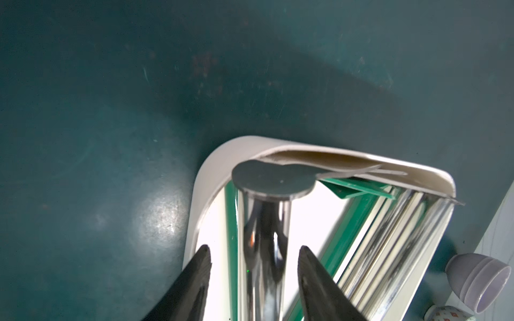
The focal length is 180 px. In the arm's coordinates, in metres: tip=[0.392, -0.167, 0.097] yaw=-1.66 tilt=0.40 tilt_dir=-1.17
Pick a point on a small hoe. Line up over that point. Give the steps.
Small hoe: at (264, 217)
Going straight down, the gripper lands at: (254, 257)
Gap right in the image ≈ 0.002 m
Gap up in the image ≈ 0.028 m
Image right, in the arm's axes = (cos(yaw), sin(yaw)) = (cos(-1.66), sin(-1.66)) = (-0.089, -0.996)
Image up, in the arm's axes = (-sin(yaw), cos(yaw)) = (0.996, -0.089)
Move = gap right × image right + gap up × image up = 0.002 × (-0.089, -0.996) + 0.028 × (0.996, -0.089) = (0.028, -0.004) m
New position = tip + move = (0.392, -0.167) + (0.028, -0.004) = (0.420, -0.171) m
Distance to move = √(0.028² + (-0.004)²) = 0.028 m
Already lined up (within 0.02 m)? 0.028 ≥ 0.02, so no
